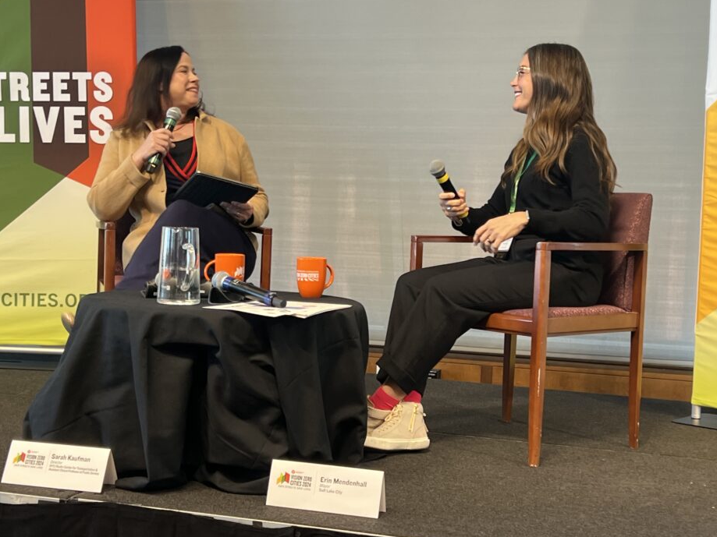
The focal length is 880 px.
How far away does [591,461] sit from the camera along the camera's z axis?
235 cm

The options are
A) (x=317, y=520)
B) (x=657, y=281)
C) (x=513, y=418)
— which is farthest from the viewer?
(x=657, y=281)

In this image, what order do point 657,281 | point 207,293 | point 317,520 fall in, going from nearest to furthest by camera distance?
point 317,520 < point 207,293 < point 657,281

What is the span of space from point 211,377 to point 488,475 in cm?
74

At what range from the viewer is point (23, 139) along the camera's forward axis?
3.47m

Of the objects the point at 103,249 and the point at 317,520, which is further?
the point at 103,249

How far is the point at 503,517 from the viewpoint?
1.82 meters

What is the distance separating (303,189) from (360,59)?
0.60 meters

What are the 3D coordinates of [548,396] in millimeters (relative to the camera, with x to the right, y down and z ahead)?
(705, 476, 3299)

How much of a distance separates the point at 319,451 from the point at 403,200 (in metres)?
1.89

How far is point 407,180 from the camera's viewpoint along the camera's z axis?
3679mm

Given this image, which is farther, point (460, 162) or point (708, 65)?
point (460, 162)

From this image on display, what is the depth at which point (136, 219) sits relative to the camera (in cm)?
295

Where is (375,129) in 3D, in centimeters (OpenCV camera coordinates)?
(7, -58, 369)

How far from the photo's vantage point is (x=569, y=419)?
2885 mm

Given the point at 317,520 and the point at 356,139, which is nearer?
the point at 317,520

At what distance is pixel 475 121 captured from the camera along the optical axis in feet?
11.7

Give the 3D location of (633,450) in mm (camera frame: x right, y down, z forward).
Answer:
(775, 513, 2507)

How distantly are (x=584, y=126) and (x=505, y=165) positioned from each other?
323mm

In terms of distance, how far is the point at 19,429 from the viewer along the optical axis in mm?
2555

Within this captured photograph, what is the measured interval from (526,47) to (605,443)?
165cm

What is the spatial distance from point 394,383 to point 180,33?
221cm

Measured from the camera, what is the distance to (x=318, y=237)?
3795 millimetres
